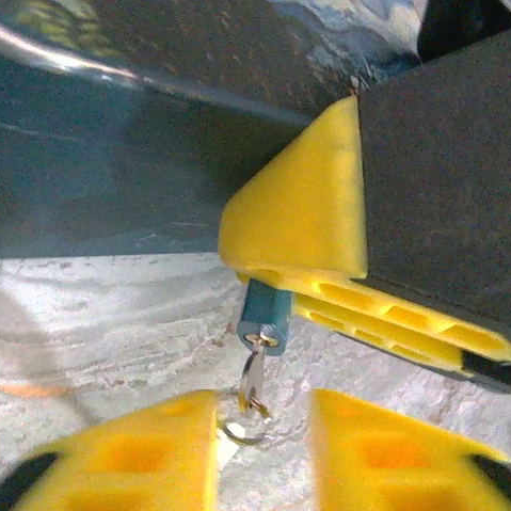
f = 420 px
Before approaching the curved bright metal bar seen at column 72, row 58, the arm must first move 3 cm to the left and 7 cm up.
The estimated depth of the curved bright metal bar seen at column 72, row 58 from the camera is 6 cm.
